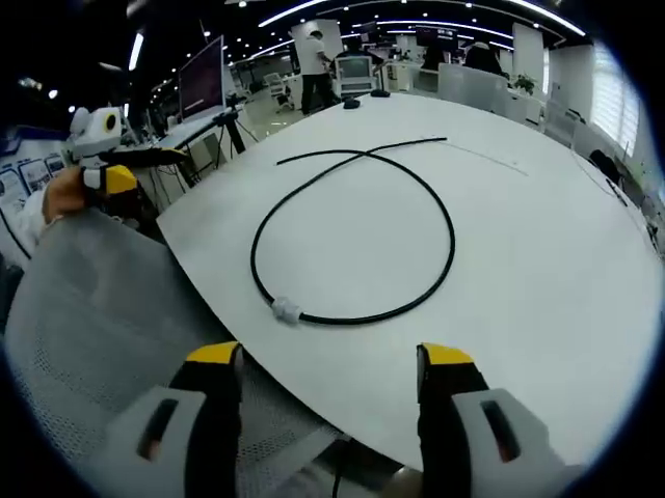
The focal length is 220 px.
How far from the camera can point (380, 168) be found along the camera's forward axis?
1.257 ft

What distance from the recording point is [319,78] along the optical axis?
2674 millimetres

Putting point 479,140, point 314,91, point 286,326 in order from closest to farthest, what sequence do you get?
1. point 286,326
2. point 479,140
3. point 314,91

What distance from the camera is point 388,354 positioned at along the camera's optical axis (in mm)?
181

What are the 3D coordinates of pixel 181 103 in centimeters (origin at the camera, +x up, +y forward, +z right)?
(55.9, 53.5, -57.3)

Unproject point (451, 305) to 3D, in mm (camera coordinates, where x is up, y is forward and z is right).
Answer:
(-57, 198, 123)

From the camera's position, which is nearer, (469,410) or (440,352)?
(469,410)

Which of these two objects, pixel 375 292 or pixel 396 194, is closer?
pixel 375 292

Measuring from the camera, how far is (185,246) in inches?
13.20

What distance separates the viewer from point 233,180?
46.0cm

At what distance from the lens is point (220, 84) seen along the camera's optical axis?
403mm

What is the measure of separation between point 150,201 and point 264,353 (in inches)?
75.22

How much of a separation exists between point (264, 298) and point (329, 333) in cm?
9.0

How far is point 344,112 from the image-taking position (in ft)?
2.242

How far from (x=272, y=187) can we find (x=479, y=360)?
0.420m

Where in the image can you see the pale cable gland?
(283,309)

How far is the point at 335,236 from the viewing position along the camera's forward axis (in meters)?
0.288

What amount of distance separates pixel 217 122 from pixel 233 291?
0.472m
